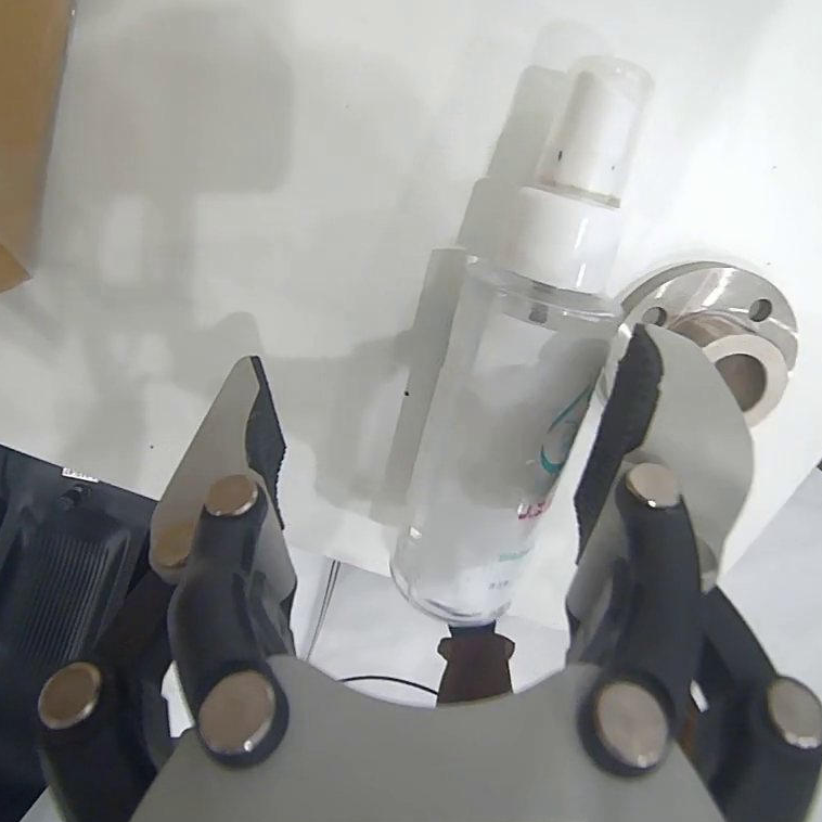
> I'm about to grab the bottle. How wide is it in centimetres? Just the number.
3.7
> I'm curious how long the bottle is. [centimetres] Just the number.
15.1
